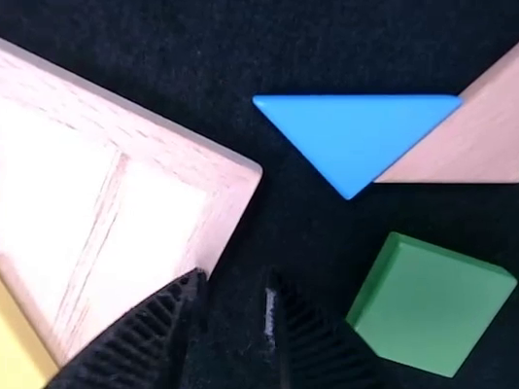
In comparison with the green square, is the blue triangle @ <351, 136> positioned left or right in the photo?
left

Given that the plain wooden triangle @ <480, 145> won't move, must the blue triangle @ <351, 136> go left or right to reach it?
right

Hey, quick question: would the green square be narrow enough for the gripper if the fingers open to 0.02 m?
no

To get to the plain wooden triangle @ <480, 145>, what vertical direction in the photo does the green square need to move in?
up

